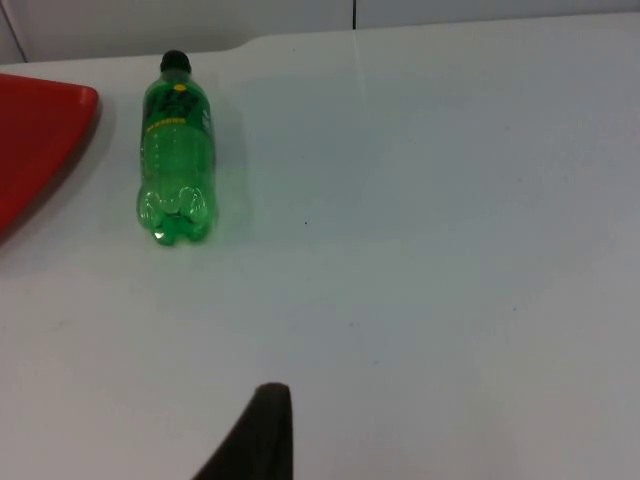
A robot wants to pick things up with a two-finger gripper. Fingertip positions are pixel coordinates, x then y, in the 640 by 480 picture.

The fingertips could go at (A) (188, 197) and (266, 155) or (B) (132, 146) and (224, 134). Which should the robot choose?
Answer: B

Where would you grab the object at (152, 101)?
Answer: [[136, 136], [223, 127]]

